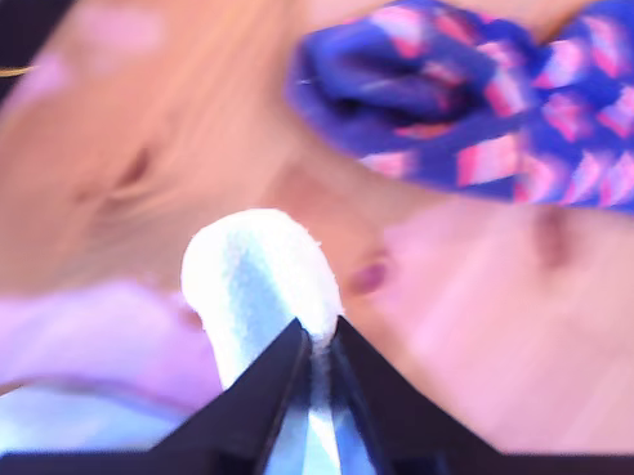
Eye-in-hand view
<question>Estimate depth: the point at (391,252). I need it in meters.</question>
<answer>About 0.233 m</answer>
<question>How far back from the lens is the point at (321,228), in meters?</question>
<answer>About 0.223 m</answer>
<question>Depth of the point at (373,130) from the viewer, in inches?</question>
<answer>About 7.4 in</answer>
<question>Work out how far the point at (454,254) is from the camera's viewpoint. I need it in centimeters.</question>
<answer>About 24.1 cm</answer>
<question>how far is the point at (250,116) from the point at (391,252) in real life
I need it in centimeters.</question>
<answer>About 7.7 cm</answer>
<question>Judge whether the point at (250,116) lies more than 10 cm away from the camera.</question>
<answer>Yes</answer>
